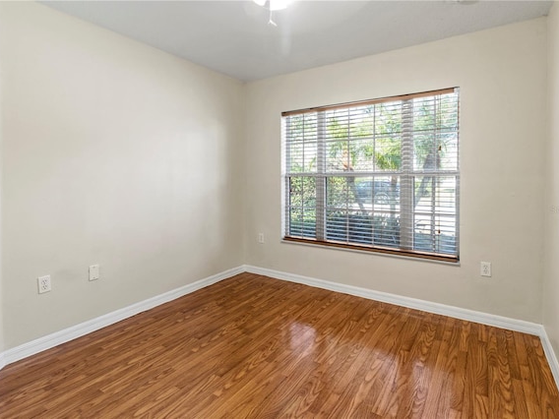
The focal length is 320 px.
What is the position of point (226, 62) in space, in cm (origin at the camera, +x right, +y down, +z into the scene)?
(-56, -155, 338)

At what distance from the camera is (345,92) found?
339 cm

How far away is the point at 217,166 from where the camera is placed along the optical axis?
12.4 feet

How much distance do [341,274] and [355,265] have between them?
0.20 meters

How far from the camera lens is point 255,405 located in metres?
1.72

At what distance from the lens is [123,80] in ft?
8.98

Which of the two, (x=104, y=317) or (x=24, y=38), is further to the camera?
(x=104, y=317)

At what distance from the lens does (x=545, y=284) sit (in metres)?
2.47

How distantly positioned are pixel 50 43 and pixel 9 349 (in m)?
2.14

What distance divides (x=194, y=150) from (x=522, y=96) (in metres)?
2.97

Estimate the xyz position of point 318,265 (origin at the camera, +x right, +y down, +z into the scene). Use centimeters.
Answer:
(44, 63, 368)

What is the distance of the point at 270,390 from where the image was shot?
1850 mm

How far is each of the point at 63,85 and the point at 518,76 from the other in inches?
137

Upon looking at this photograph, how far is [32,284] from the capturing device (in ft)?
7.28

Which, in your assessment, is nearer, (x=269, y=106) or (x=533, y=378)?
(x=533, y=378)

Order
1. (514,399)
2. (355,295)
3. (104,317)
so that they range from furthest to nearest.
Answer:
(355,295), (104,317), (514,399)

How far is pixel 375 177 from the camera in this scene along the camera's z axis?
10.9 ft

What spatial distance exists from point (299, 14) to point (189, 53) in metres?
1.27

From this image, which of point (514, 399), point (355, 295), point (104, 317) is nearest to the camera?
point (514, 399)

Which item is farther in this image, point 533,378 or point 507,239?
point 507,239

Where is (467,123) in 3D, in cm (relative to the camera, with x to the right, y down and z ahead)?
(160, -73, 277)

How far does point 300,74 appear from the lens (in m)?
3.68

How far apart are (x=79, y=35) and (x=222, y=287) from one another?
267 centimetres
